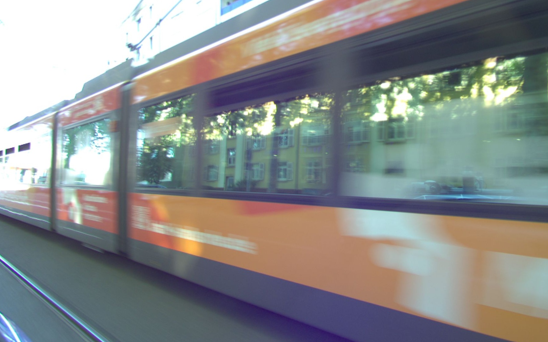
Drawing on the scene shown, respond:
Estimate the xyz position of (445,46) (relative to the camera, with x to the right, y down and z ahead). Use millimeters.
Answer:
(1081, -769, 2065)

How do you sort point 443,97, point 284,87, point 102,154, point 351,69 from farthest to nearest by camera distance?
1. point 102,154
2. point 284,87
3. point 351,69
4. point 443,97

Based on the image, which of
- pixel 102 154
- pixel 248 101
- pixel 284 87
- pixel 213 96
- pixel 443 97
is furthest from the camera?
pixel 102 154

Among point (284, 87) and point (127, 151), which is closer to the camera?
point (284, 87)

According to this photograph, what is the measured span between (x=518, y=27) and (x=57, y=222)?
8242mm

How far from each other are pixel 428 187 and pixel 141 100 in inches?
164

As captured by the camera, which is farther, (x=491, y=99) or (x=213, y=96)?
(x=213, y=96)

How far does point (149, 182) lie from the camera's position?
4.24m

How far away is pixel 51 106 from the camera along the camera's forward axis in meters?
8.03

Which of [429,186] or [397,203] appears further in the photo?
[397,203]

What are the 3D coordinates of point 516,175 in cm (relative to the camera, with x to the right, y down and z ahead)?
(136, 2, 184)

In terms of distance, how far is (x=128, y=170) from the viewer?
188 inches

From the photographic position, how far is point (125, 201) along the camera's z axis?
485cm

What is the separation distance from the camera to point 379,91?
231cm

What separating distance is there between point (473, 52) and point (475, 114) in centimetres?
37

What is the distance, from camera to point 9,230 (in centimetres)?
851

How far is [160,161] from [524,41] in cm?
387

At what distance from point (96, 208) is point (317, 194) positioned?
3.80m

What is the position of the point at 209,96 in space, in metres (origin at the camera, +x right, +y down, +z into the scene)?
(-0.71, -0.80, 3.53)

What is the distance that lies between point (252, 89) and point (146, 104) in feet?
7.02

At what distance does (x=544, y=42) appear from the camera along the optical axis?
1.64 meters

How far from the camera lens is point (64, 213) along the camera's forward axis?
6.57m

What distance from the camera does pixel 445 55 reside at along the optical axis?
2039mm
